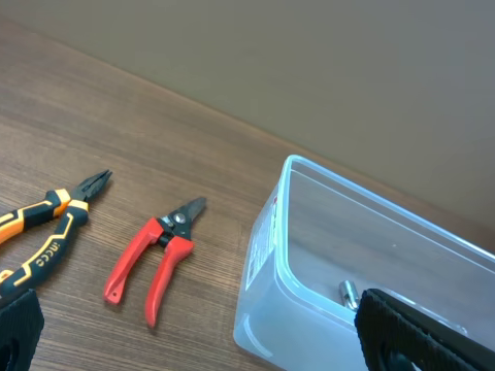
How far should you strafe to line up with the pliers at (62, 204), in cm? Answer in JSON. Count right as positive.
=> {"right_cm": -12.0}
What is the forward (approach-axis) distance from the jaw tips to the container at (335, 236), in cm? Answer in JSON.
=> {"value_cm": 23.5}
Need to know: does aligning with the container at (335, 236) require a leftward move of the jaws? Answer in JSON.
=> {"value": false}
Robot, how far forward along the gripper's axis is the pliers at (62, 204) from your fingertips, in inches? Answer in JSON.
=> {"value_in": 7.1}
